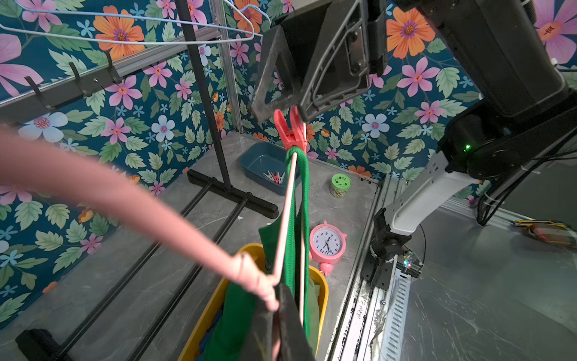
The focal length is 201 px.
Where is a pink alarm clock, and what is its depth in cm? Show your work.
Location: (328, 245)
Endpoints: (315, 260), (337, 228)
Apparent size = sqrt((337 - 315)^2 + (260 - 228)^2) = 39 px
Actual size ≈ 11.6 cm
Distance = focal length * actual size / apparent size = 201 * 11.6 / 39 = 59.8 cm
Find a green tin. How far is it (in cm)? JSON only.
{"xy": [340, 184], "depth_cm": 71.2}
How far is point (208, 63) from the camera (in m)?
0.774
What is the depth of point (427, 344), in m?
0.458
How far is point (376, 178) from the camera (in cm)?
84.3
